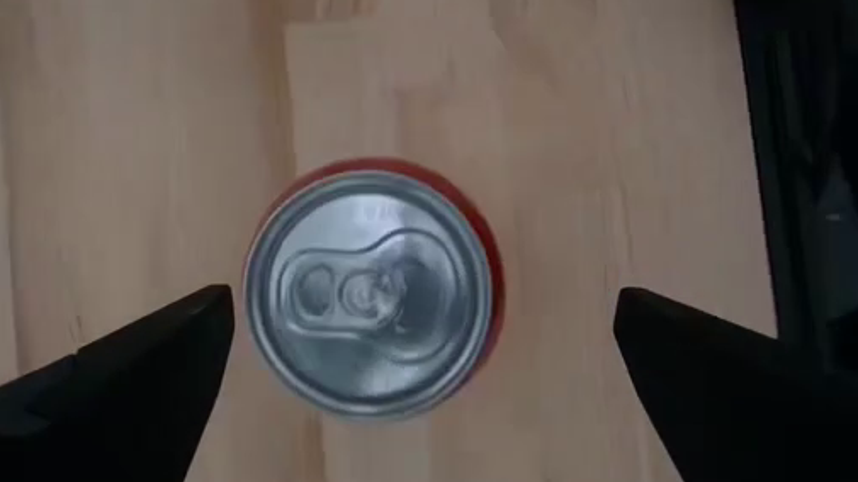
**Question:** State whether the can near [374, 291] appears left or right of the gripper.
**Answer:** left

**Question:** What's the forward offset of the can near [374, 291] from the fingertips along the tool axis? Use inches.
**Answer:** 0.4

